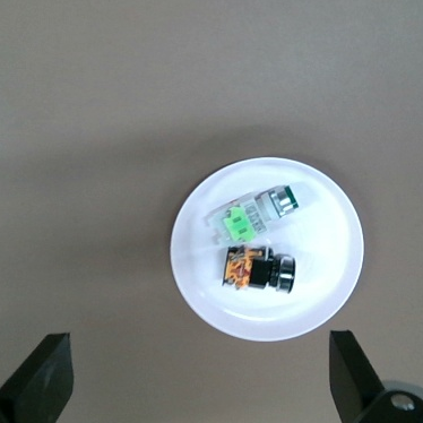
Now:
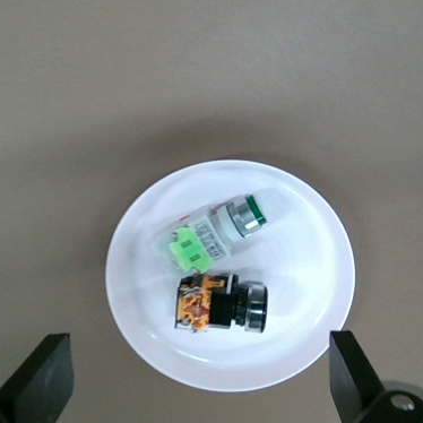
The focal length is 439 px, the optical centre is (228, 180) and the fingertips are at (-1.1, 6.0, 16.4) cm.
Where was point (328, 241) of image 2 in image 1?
[344, 225]
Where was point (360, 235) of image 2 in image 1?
[370, 222]
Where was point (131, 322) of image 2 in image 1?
[188, 282]
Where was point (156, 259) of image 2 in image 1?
[209, 232]
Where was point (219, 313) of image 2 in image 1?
[257, 276]
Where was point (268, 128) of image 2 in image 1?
[303, 135]
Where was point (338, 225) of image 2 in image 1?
[353, 213]
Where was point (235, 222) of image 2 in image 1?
[275, 205]
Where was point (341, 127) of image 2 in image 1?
[359, 137]
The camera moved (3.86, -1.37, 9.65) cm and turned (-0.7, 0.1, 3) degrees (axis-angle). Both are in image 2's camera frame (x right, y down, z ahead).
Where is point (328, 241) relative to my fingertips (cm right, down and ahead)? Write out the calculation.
Same point in image 1: (344, 225)
Lens distortion: small
Without the rotation = (344, 225) rotated by (0.7, -0.1, -3) degrees = (345, 213)
Disparity in y = 213 - 241 = -28 px
Pixels from centre = 213 - 180 = 33 px
Depth = (focal length × move down - pixels from centre × move ahead) / disparity = (439 × (-1.37) - 33 × 9.65) / (-28) = (-601.43 - 318.45) / (-28) = -919.88 / (-28) = 32.9 cm
Right of the camera = (x - centre x) × depth / focal length = (328 - 228) × 32.9 / 439 = 7.5 cm
Down from the camera = (y - centre y) × depth / focal length = (241 - 180) × 32.9 / 439 = 4.6 cm
From the fingertips = (right, down, depth) - fingertips = (7.5, 4.6, 32.9) - (-1.1, 6.0, 16.4) = (8.6, -1.4, 16.5) cm
Would closing now pinch that exact spot? no
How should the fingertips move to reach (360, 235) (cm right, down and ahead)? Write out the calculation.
Same point in image 1: (370, 222)
Lens distortion: small
Without the rotation = (370, 222) rotated by (0.7, -0.1, -3) degrees = (371, 209)
Disparity in y = 209 - 235 = -26 px
Pixels from centre = 209 - 180 = 29 px
Depth = (focal length × move down - pixels from centre × move ahead) / disparity = (439 × (-1.37) - 29 × 9.65) / (-26) = (-601.43 - 279.85) / (-26) = -881.28 / (-26) = 33.9 cm
Right of the camera = (x - centre x) × depth / focal length = (360 - 228) × 33.9 / 439 = 10.2 cm
Down from the camera = (y - centre y) × depth / focal length = (235 - 180) × 33.9 / 439 = 4.2 cm
From the fingertips = (right, down, depth) - fingertips = (10.2, 4.2, 33.9) - (-1.1, 6.0, 16.4) = (11.3, -1.8, 17.5) cm
Would closing now pinch that exact spot? no
